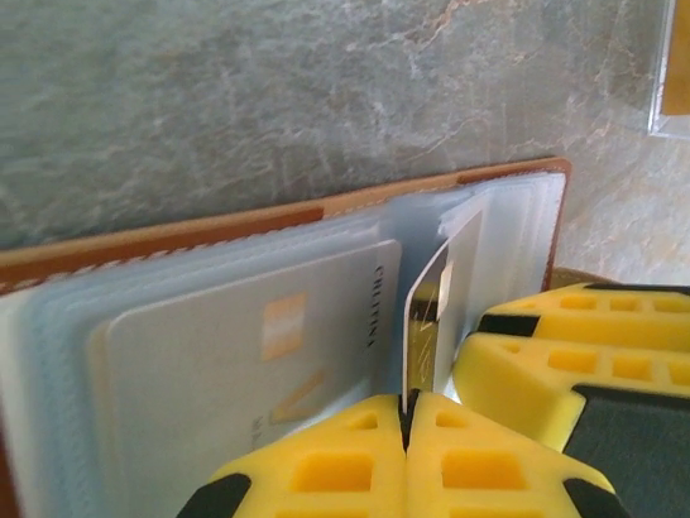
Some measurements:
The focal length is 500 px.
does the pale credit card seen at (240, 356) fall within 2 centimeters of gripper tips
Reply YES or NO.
NO

